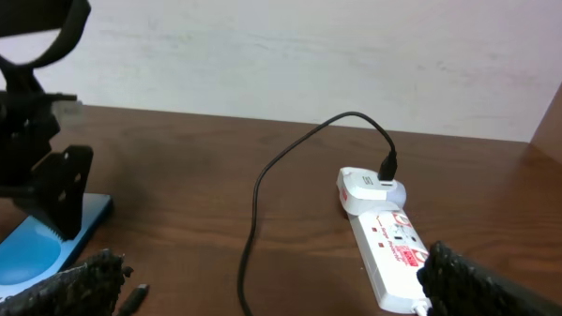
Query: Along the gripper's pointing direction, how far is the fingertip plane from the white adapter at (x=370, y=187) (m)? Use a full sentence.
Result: The approach depth from the fingertips to the white adapter at (x=370, y=187) is about 0.240 m.
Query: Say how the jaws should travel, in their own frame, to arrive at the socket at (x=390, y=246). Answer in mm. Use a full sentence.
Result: The TCP reaches the socket at (x=390, y=246) after a tool-frame translation of 124 mm right, 125 mm down and 171 mm forward.
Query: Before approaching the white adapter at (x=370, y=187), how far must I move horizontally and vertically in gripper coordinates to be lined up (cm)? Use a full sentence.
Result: To center the white adapter at (x=370, y=187) on the tool axis, the gripper moves 11.9 cm right and 9.6 cm down.
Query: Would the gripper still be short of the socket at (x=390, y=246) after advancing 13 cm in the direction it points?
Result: yes
